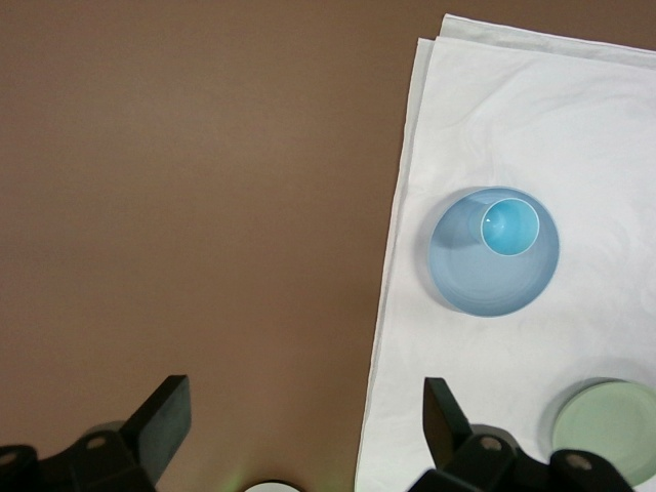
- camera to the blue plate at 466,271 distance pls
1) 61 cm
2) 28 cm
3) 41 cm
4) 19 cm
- 1) 61 cm
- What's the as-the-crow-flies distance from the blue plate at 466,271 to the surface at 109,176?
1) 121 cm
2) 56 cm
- 2) 56 cm
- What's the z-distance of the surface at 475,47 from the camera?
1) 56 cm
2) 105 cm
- 1) 56 cm
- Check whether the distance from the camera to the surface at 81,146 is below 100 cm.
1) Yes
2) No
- 1) Yes
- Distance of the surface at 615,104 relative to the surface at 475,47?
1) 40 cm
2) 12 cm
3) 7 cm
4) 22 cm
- 4) 22 cm
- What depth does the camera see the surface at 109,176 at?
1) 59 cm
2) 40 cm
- 1) 59 cm
